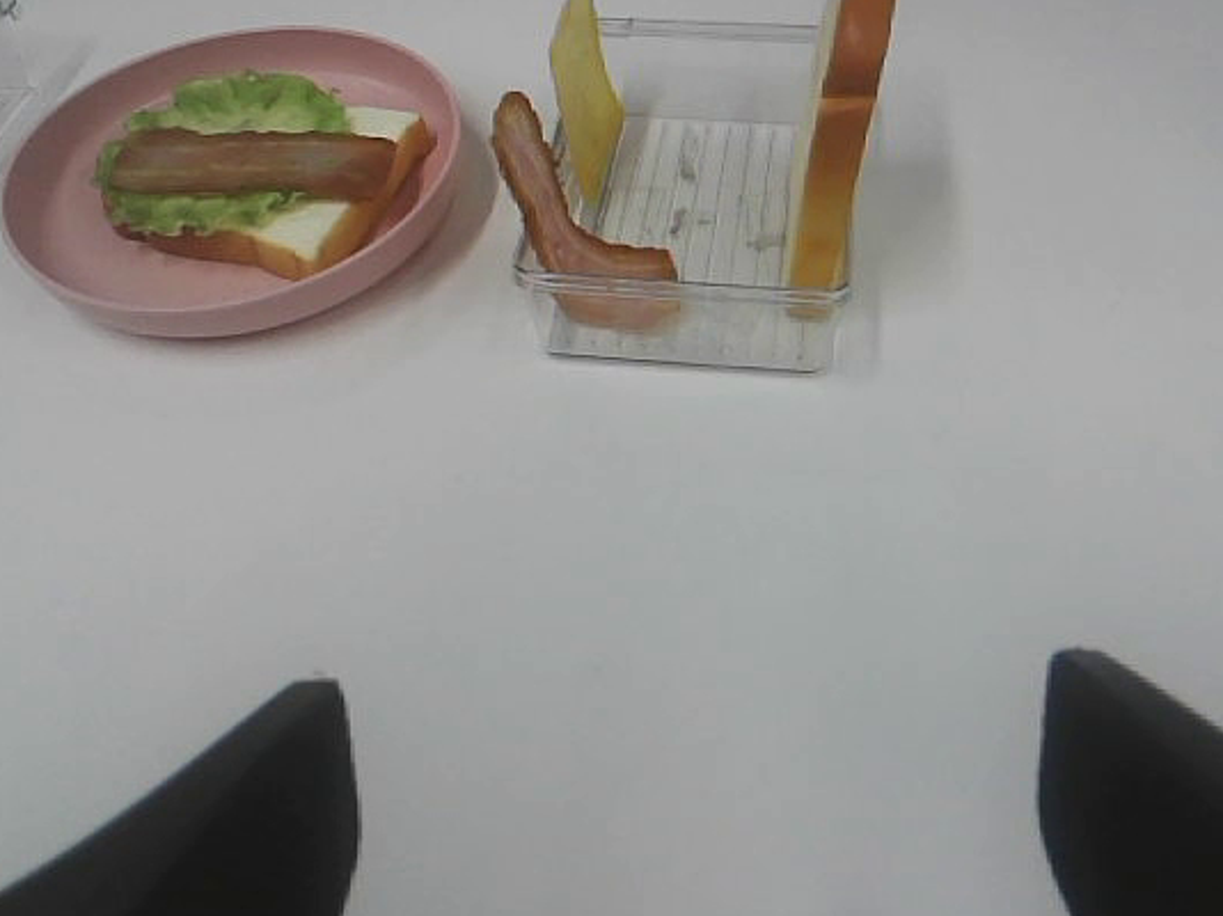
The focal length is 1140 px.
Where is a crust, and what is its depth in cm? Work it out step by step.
Location: (825, 179)
Edges: (817, 107), (871, 117)
Apparent span = √((871 - 817)² + (117 - 107)²) = 55 px
Physical span ≈ 2.0 cm
Distance = focal length × physical span / apparent span = 1140 × 2.0 / 55 = 41.5 cm
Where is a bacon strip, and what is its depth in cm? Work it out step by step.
Location: (163, 161)
Edges: (116, 158), (391, 168)
Apparent span = √((391 - 116)² + (168 - 158)²) = 275 px
Physical span ≈ 12.5 cm
Distance = focal length × physical span / apparent span = 1140 × 12.5 / 275 = 51.8 cm
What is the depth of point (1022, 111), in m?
0.577
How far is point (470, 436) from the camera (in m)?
0.451
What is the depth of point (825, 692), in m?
0.376
